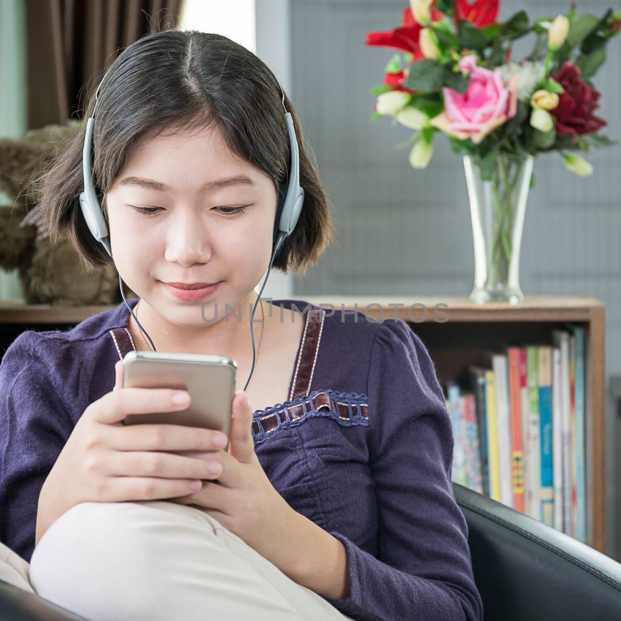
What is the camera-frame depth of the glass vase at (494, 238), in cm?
158.9
